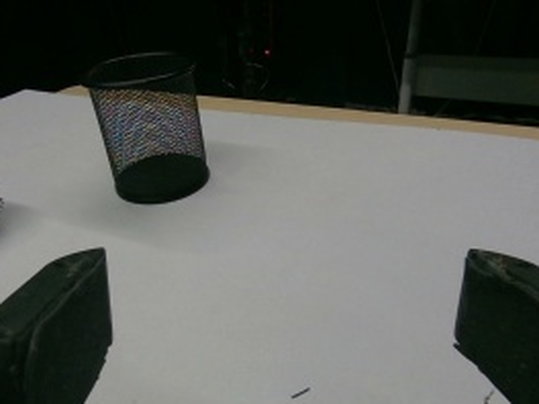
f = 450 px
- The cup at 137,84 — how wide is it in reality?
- About 2.9 in
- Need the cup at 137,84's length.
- About 4.8 in
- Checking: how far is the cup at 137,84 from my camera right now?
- About 12.0 in
